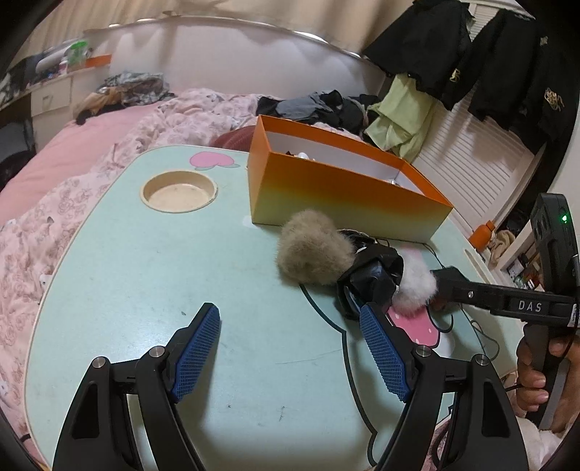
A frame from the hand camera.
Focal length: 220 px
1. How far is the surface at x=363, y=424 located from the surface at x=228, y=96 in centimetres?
approximately 134.0 centimeters
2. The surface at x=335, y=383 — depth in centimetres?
approximately 11.2 centimeters
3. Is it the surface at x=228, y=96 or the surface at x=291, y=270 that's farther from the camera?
the surface at x=228, y=96
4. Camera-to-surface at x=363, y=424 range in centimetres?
approximately 9.4 centimeters
